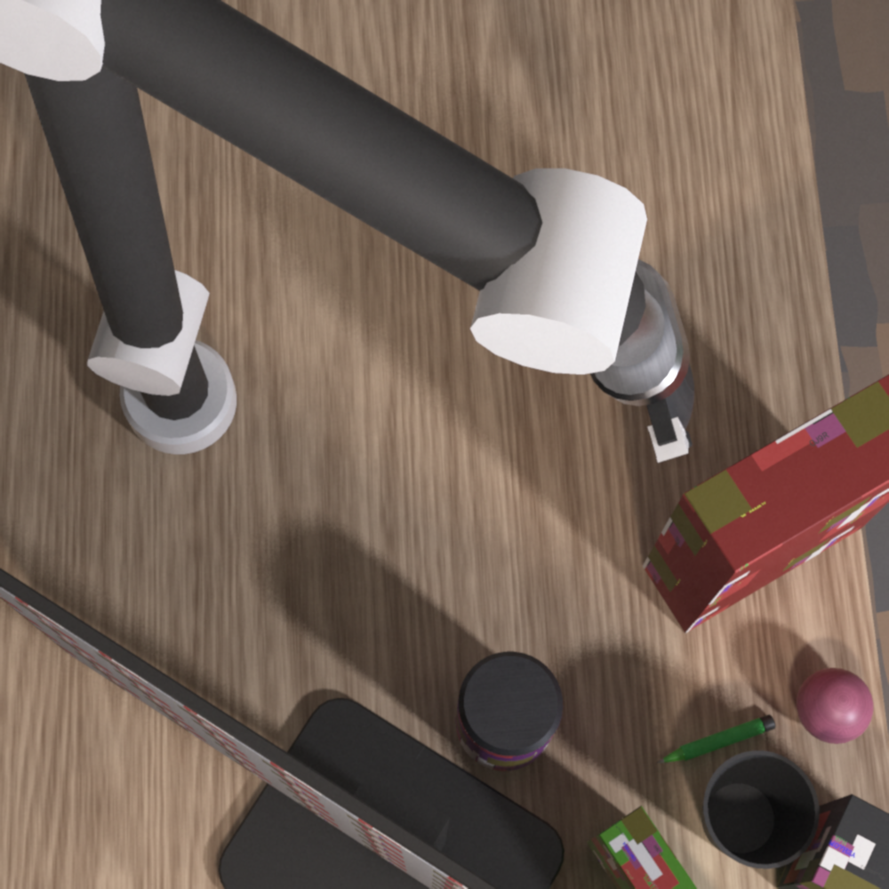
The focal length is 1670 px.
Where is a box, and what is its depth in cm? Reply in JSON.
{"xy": [774, 508], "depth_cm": 109.9}
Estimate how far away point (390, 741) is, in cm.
126.2
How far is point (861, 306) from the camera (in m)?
2.322
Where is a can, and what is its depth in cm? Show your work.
Pixel: (508, 710)
Edges: (457, 711), (562, 711)
Apparent size = 562 - 457 = 105 px
True size ≈ 7.4 cm
Depth = focal length * true size / apparent size = 1670 * 7.4 / 105 = 117.7 cm
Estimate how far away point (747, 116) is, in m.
1.429
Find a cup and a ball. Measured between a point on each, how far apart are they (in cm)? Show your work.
Cup: at (760, 810), depth ≈ 125.6 cm
Ball: at (835, 705), depth ≈ 122.8 cm
Difference in the image plane ≈ 9.7 cm
Depth difference = 125.6 - 122.8 = 2.8 cm
Straight-line distance = sqrt(difference in the image plane^2 + depth difference^2) = sqrt(9.7^2 + 2.8^2) = 10.1 cm
